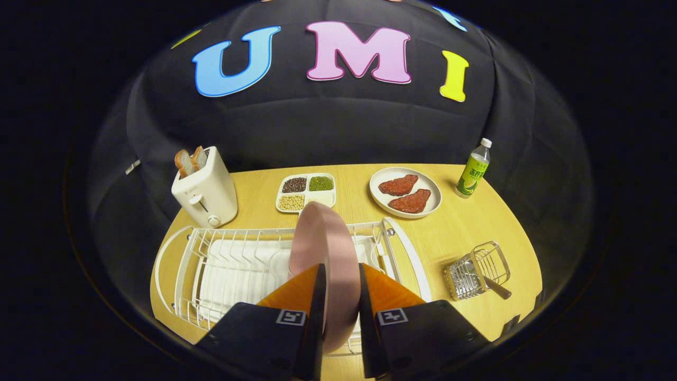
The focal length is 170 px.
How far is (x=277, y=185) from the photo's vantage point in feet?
1.585

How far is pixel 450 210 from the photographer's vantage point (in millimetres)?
411

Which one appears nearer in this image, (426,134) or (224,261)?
(224,261)

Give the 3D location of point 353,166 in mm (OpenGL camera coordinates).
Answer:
(34, 117, -557)

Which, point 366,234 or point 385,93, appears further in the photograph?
point 385,93

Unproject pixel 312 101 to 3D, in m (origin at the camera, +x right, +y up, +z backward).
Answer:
(-0.093, 0.335, -0.443)

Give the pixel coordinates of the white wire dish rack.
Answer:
[222, 260]

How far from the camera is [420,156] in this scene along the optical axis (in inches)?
26.31

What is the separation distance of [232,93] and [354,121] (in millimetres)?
422

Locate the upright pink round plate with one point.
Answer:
(325, 248)

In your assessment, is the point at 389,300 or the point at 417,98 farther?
the point at 417,98

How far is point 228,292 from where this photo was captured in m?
0.230

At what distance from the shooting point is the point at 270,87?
0.377 m

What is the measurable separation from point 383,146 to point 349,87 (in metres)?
0.279

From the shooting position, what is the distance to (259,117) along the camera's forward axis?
1.455 feet

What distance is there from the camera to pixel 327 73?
380mm

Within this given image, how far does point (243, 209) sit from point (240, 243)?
12.5 cm

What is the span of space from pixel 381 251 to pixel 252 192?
396 millimetres

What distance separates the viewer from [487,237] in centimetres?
33.0
